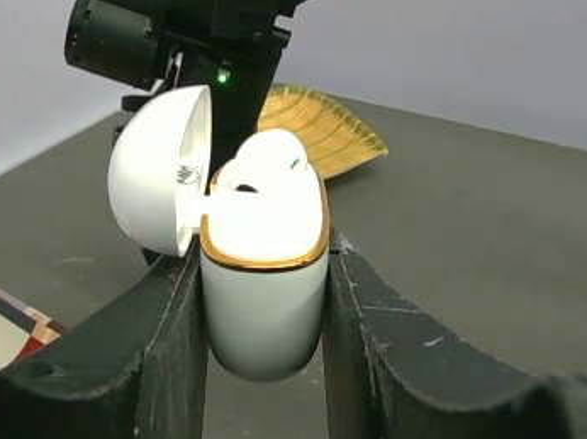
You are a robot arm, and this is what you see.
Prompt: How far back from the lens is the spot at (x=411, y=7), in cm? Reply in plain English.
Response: The depth of the spot at (x=411, y=7) is 83.8 cm.

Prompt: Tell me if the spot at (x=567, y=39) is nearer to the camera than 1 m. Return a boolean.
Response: True

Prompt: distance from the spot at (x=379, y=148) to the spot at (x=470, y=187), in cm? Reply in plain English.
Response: Measured in 3D, the distance from the spot at (x=379, y=148) to the spot at (x=470, y=187) is 10.3 cm.

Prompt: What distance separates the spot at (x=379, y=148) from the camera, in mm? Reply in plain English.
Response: The depth of the spot at (x=379, y=148) is 710 mm.

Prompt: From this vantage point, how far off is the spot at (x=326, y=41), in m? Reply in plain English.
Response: The distance from the camera to the spot at (x=326, y=41) is 0.934 m.

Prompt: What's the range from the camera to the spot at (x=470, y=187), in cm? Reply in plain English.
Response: Looking through the camera, the spot at (x=470, y=187) is about 69.9 cm away.

